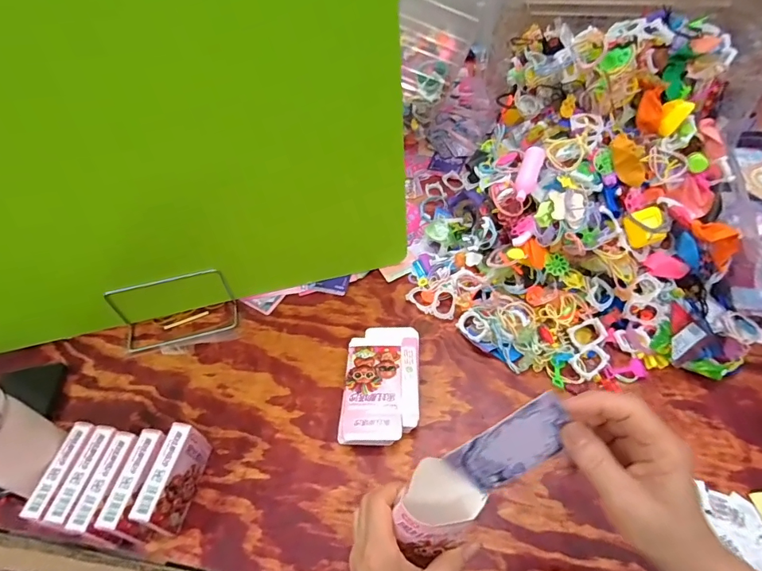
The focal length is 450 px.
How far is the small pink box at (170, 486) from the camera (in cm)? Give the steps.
Edge pixels: (196, 429), (150, 529)
Actual size ~ 11.4 cm
Size in the image = sqrt((196 - 150)**2 + (529 - 429)**2) = 110 px
Depth = focal length * actual size / size in the image = 450 * 11.4 / 110 = 46.6 cm
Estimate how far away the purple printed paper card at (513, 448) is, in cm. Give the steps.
Edge pixels: (464, 475), (567, 411)
Actual size ~ 8.4 cm
Size in the image = sqrt((567 - 464)**2 + (475 - 411)**2) = 121 px
Depth = focal length * actual size / size in the image = 450 * 8.4 / 121 = 31.2 cm
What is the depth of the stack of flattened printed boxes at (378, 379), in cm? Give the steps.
Edge pixels: (378, 327), (378, 445)
Actual size ~ 14.3 cm
Size in the image = 445 - 327 = 118 px
Depth = focal length * actual size / size in the image = 450 * 14.3 / 118 = 54.5 cm
